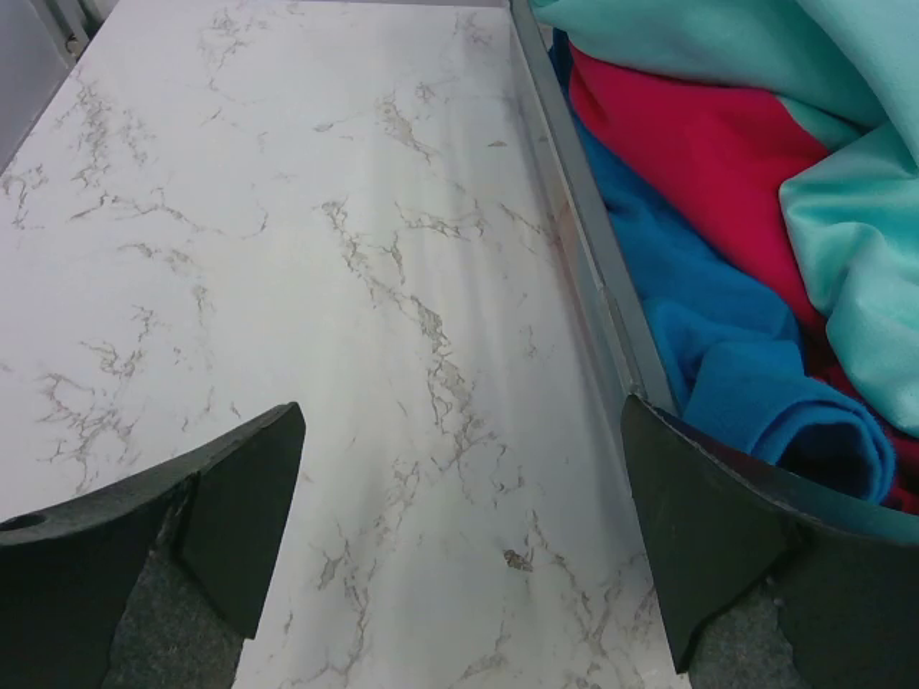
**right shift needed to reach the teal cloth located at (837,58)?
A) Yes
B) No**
A

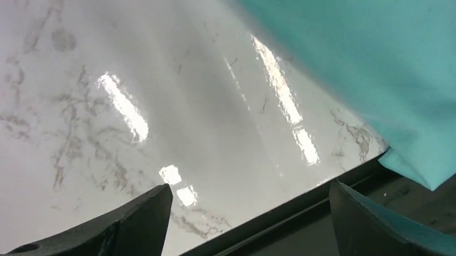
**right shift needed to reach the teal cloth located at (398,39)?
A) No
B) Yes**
B

